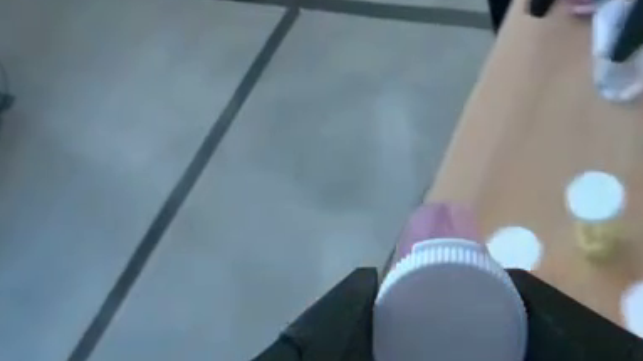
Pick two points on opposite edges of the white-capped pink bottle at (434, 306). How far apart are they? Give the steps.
Physical span ≈ 2.4 cm
Endpoints: (375, 306), (524, 306)
Span in pixels = 524 − 375 = 149 px
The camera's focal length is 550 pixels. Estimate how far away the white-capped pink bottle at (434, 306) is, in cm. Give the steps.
Depth = focal length × physical span / span in pixels = 550 × 2.4 / 149 = 8.9 cm
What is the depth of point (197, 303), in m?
1.641
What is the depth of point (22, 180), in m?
2.226
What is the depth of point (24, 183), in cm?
221.6
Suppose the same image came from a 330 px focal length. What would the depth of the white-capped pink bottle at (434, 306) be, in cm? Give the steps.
Depth = focal length × physical span / span in pixels = 330 × 2.4 / 149 = 5.3 cm
